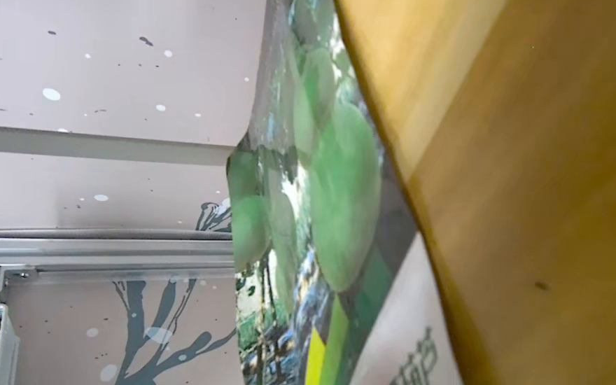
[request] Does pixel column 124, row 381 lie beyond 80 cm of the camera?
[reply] no
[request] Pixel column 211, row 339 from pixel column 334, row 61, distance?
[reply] 60.8 cm
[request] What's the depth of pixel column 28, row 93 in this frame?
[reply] 53.8 cm
